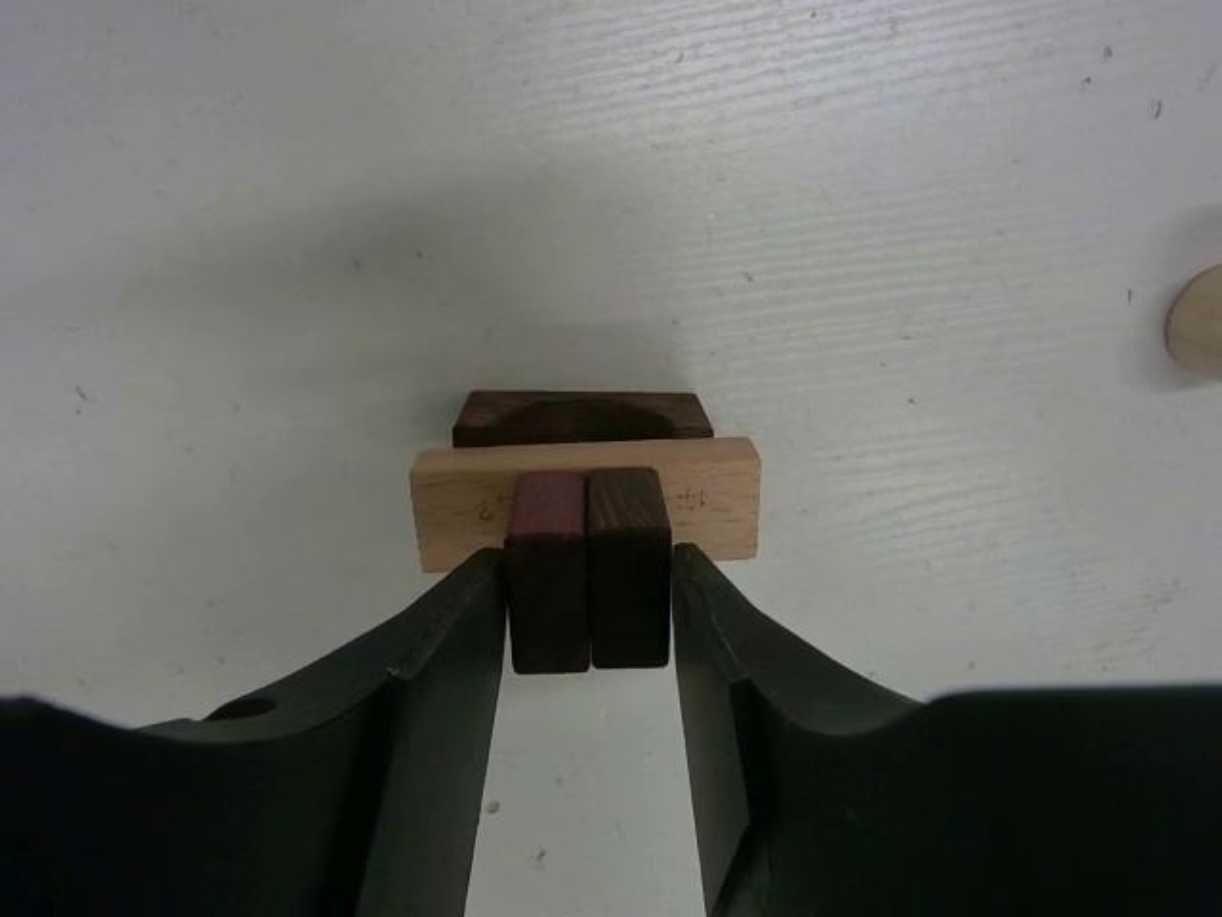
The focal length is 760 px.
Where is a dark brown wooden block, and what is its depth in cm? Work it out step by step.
Location: (625, 507)
Edges: (629, 469), (629, 667)
Apparent span = 667 − 469 = 198 px
Physical span ≈ 4.0 cm
Depth = focal length × physical span ÷ apparent span = 760 × 4.0 ÷ 198 = 15.4 cm
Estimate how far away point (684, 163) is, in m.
0.18
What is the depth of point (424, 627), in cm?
10.0
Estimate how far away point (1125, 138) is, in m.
0.18
